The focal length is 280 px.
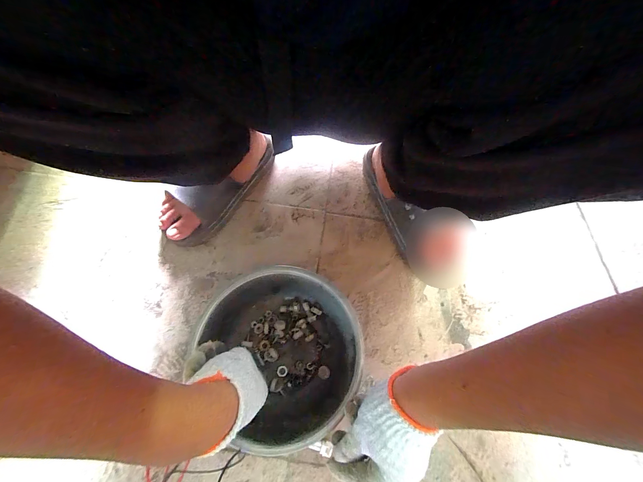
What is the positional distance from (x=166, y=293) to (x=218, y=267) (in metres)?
0.096

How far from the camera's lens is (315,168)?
578 millimetres

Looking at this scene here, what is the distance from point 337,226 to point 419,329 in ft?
0.763

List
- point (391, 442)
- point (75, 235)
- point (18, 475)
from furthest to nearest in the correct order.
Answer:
point (75, 235) → point (18, 475) → point (391, 442)

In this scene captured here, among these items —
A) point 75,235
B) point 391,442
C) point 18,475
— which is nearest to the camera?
point 391,442

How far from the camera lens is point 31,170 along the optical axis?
554mm

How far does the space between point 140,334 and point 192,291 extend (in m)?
0.102

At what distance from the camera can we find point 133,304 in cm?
47.7

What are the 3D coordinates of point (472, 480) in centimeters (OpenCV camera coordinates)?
(21.5, 34.1, 40.1)

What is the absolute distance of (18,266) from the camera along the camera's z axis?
0.493m

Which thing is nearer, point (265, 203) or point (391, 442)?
point (391, 442)

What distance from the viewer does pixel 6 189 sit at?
0.559 meters

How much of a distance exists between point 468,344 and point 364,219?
0.276 m

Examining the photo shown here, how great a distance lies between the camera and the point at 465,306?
1.603 ft

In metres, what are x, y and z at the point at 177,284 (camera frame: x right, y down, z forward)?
(-0.251, 0.075, 0.493)

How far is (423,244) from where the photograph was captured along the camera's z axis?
482 millimetres

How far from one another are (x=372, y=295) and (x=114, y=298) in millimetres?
444

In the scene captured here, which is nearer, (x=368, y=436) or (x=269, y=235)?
(x=368, y=436)

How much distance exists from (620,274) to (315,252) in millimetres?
552

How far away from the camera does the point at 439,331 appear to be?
1.554 ft

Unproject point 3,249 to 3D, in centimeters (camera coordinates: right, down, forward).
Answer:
(-57.2, 1.4, 50.9)

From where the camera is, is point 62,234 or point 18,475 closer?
point 18,475

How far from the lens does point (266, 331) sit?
17.84 inches
